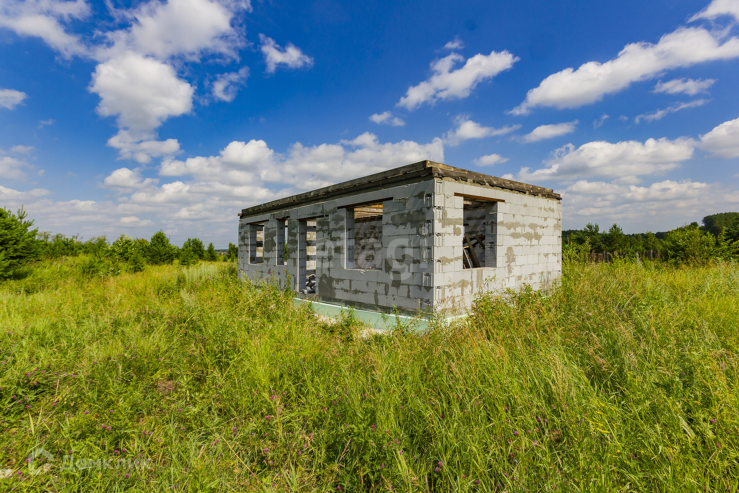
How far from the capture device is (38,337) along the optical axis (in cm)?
439

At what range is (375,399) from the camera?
2.71 m

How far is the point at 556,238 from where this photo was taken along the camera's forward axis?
1011cm

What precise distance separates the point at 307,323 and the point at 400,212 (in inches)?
141

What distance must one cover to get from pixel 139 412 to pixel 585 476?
3.88 m

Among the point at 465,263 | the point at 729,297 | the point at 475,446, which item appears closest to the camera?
the point at 475,446

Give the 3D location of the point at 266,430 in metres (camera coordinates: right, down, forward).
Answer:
(-0.92, 1.64, 2.61)

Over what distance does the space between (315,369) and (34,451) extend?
240 cm

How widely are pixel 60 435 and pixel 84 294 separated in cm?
752

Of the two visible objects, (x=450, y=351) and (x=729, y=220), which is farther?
(x=729, y=220)

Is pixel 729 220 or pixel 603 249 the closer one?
pixel 603 249

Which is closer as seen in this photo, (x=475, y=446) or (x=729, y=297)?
(x=475, y=446)

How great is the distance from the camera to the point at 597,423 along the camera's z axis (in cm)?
201

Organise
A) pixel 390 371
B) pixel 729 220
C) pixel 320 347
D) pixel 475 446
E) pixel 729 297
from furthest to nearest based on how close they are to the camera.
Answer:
pixel 729 220 > pixel 729 297 > pixel 320 347 > pixel 390 371 > pixel 475 446

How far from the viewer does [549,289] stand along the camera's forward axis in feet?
31.8

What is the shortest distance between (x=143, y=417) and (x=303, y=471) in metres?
1.95

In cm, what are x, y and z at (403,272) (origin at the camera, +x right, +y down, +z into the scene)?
(83, 64, 721)

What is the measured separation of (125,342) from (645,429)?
20.0ft

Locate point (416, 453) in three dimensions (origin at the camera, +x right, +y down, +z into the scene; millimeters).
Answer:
(348, 1527, 2150)

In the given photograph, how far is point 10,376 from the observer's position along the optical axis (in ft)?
10.2

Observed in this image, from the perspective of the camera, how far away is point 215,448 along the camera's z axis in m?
2.41

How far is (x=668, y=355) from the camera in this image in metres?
2.98

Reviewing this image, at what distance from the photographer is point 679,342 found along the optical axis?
3439 millimetres
